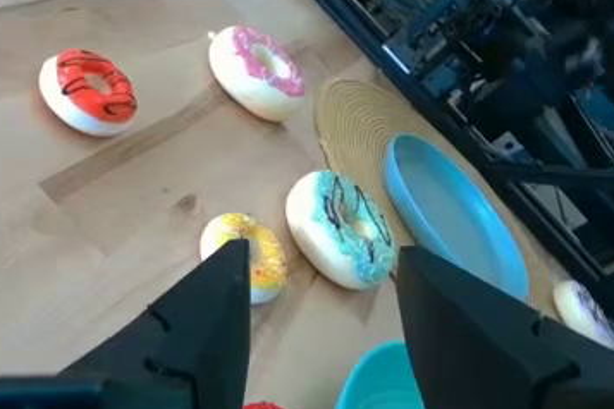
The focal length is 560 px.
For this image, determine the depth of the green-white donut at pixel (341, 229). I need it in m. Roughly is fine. 0.35 m
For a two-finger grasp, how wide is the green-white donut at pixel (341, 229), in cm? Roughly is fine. 8 cm
